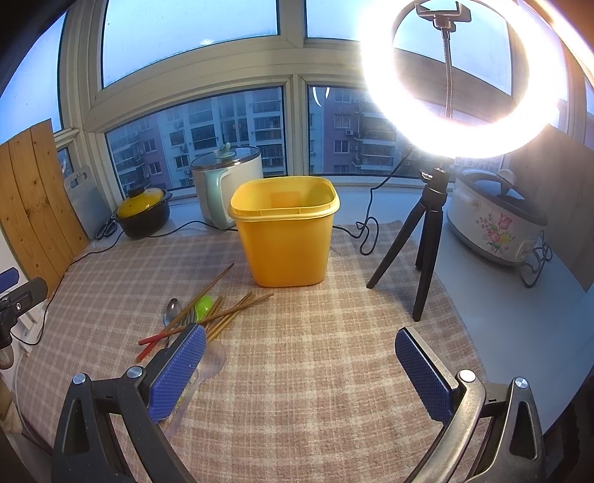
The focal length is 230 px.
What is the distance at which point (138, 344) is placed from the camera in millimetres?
252

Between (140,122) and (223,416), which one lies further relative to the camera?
(140,122)

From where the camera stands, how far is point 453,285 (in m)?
0.338

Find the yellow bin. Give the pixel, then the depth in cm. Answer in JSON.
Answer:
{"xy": [283, 230], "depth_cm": 27.9}

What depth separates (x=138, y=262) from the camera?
1.369 feet

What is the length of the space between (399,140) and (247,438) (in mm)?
798

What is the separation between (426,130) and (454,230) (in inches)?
13.26

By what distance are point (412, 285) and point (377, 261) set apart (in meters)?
0.080

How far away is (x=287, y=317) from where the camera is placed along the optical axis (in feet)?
1.037

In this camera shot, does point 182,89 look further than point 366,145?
No

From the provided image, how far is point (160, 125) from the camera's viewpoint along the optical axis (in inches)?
20.58

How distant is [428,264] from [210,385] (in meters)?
0.313

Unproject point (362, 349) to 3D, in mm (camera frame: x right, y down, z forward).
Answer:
(81, 116, 270)

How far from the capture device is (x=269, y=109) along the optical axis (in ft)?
1.773

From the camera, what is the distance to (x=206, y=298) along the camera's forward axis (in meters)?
0.328

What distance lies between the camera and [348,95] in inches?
20.20

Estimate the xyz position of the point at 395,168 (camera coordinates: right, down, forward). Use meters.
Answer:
(0.302, -0.282, 0.634)

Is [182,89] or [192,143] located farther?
[192,143]
